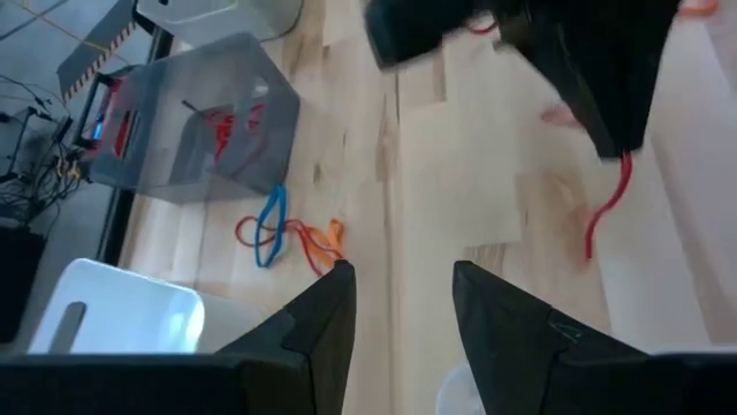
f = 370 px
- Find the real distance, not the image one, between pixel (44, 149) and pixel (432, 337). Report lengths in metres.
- 3.395 m
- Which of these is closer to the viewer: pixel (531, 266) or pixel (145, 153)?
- Pixel (531, 266)
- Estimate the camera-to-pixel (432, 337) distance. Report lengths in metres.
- 0.262 m
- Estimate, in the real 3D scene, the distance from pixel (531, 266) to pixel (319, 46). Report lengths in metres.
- 0.318 m
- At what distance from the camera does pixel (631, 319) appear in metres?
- 0.217 m
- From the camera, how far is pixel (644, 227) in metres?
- 0.228 m
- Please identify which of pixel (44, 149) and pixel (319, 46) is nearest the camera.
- Pixel (319, 46)
